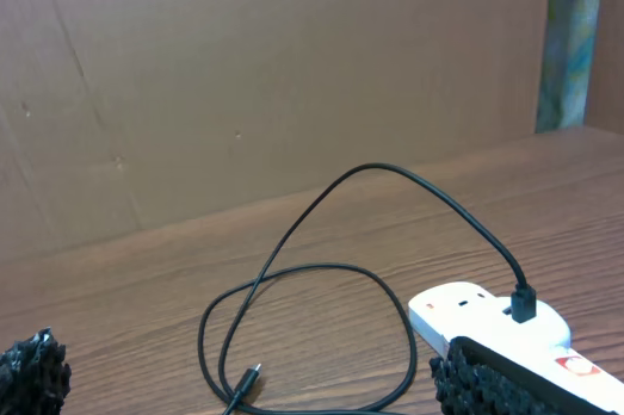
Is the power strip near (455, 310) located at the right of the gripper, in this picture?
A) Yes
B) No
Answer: A
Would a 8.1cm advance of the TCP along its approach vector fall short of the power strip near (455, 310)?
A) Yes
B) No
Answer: A
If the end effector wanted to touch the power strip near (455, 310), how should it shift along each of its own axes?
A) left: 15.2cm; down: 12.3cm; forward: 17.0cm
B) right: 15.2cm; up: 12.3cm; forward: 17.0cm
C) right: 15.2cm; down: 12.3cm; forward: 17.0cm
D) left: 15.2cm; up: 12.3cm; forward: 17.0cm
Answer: C
